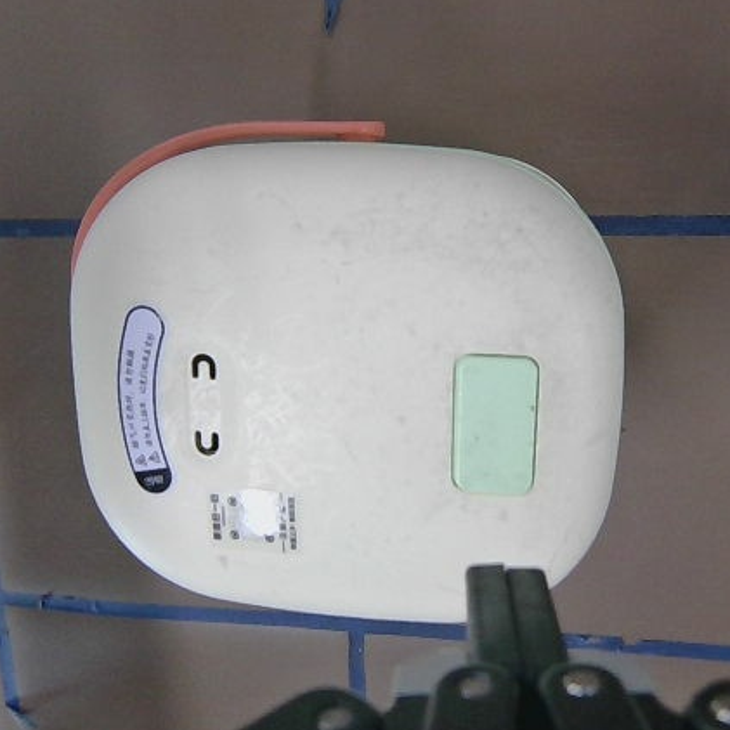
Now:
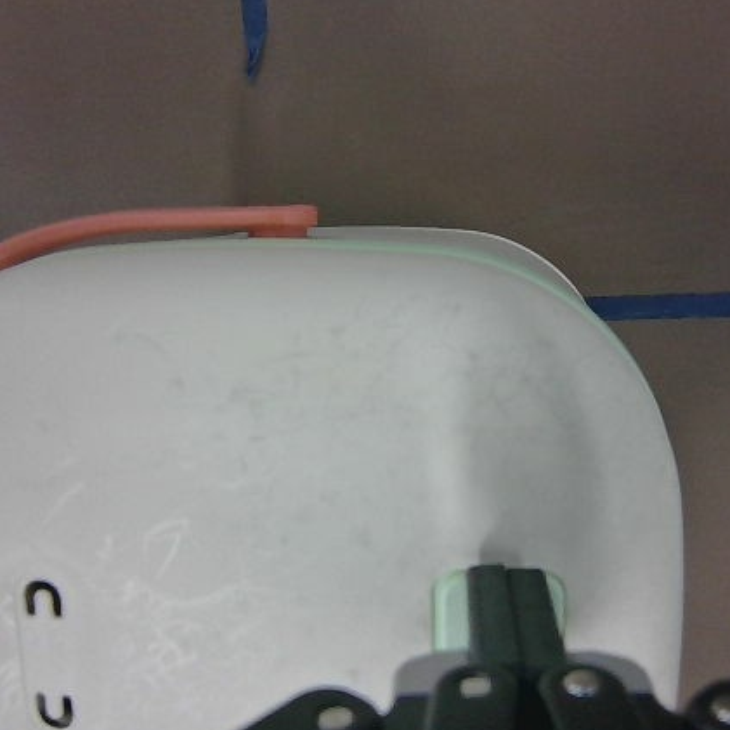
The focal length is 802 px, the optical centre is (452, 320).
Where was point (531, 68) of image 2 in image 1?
[552, 29]
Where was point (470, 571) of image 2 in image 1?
[479, 354]
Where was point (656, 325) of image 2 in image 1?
[644, 240]
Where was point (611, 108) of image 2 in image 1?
[614, 63]
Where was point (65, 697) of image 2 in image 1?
[213, 433]
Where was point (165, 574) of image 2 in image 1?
[284, 350]
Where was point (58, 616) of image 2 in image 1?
[212, 378]
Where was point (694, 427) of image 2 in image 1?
[671, 324]
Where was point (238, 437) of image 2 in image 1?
[334, 262]
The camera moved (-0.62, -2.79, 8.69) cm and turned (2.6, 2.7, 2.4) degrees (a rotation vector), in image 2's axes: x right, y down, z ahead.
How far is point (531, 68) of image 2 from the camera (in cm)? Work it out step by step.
In image 1: (552, 29)
Lens distortion: small
With the camera's turn undone = (552, 29) rotated by (-2.6, -2.7, -2.4) degrees = (501, 68)
Parallax in x = 501 − 531 = -30 px
Pixels from centre = 501 − 452 = 49 px
Depth = (focal length × move right − pixels from centre × move ahead) ÷ parallax = (802 × (-0.62) − 49 × 8.69) ÷ (-30) = (-497.24 − 425.81) ÷ (-30) = -923.05 ÷ (-30) = 30.8 cm
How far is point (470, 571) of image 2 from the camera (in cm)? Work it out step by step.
In image 1: (479, 354)
Lens distortion: small
With the camera's turn undone = (479, 354) rotated by (-2.6, -2.7, -2.4) degrees = (443, 390)
Parallax in y = 390 − 571 = -181 px
Pixels from centre = 390 − 320 = 70 px
Depth = (focal length × move down − pixels from centre × move ahead) ÷ parallax = (802 × (-2.79) − 70 × 8.69) ÷ (-181) = (-2237.58 − 608.3) ÷ (-181) = -2845.88 ÷ (-181) = 15.7 cm
